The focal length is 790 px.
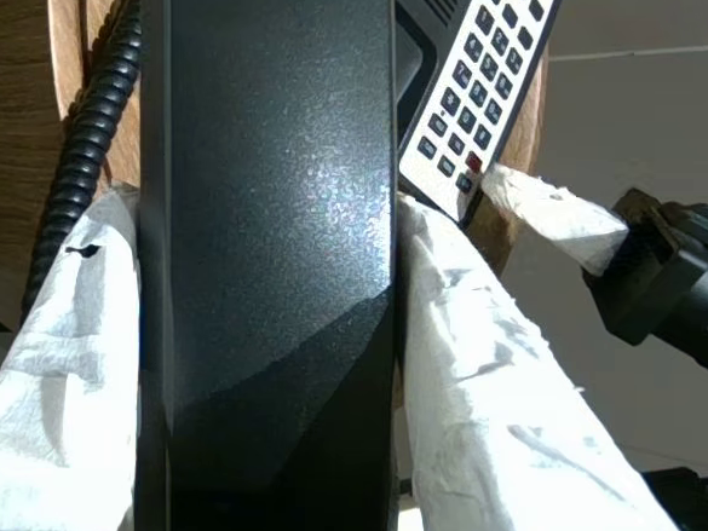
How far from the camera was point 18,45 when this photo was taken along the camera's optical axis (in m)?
0.251

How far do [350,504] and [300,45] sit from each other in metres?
0.055

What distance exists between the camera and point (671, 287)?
0.393 meters

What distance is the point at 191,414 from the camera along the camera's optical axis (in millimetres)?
90

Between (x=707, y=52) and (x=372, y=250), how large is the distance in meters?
1.091

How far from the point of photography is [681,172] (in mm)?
1066

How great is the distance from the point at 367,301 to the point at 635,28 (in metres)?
1.048

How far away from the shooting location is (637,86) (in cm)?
111.2

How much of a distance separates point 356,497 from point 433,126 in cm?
31.7

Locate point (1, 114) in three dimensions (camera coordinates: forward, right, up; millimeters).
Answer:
(265, -125, 55)

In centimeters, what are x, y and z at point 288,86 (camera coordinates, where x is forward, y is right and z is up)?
(9.4, -0.8, 2.1)

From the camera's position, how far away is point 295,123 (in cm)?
9.4

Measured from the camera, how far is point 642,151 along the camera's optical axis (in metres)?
1.099

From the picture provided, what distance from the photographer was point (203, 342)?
3.56 inches

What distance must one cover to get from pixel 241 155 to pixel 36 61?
0.189 meters

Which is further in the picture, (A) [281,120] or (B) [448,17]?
(B) [448,17]

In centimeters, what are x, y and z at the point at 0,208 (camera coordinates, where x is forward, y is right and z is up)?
(28.5, -13.5, 2.2)

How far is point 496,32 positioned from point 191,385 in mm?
361

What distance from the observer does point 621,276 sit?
40.9cm
